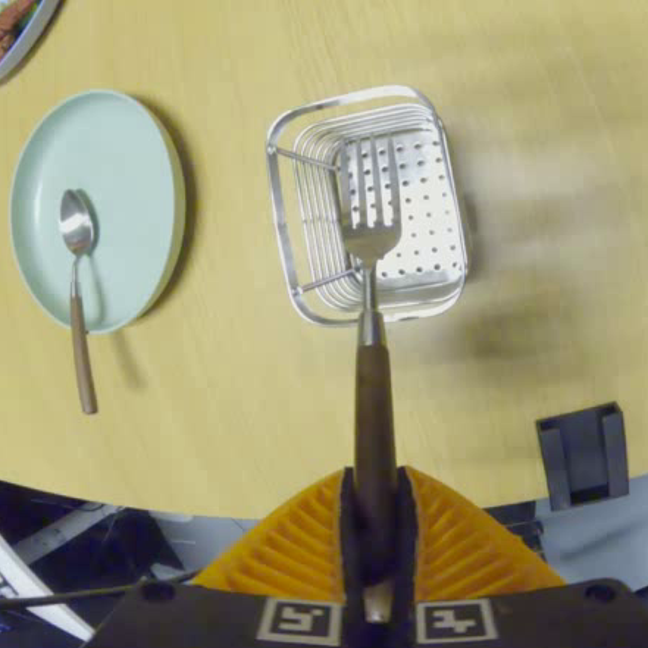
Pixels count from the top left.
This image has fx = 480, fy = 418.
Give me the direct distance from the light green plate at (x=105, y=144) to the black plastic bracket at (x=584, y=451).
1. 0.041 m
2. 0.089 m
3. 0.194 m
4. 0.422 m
4.
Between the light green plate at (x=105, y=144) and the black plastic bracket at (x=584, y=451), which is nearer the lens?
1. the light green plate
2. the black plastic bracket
2.
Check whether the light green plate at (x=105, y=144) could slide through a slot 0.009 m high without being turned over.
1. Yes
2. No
2.
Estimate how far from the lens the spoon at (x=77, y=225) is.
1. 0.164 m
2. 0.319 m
2.
